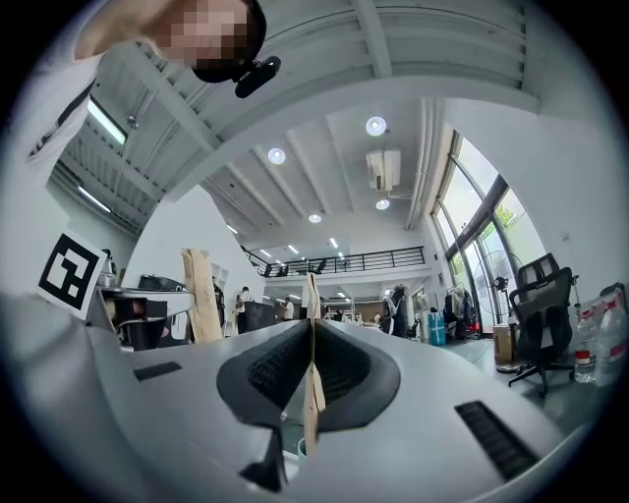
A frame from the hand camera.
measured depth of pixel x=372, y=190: 5.89 m
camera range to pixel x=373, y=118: 2.81 m
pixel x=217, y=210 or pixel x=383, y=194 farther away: Pixel x=383, y=194
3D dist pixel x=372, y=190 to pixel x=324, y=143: 2.79 m
